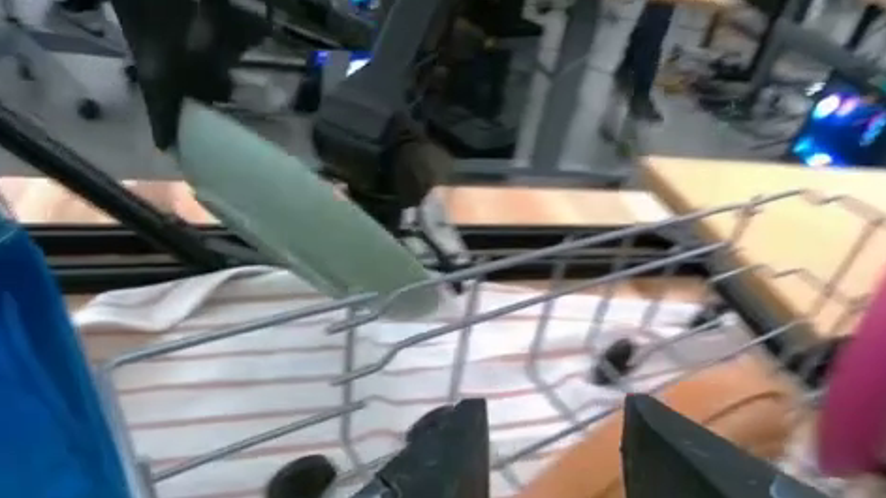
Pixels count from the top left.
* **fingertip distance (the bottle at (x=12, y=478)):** 27.7 cm.
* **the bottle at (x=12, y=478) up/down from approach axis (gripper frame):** 10.1 cm down.
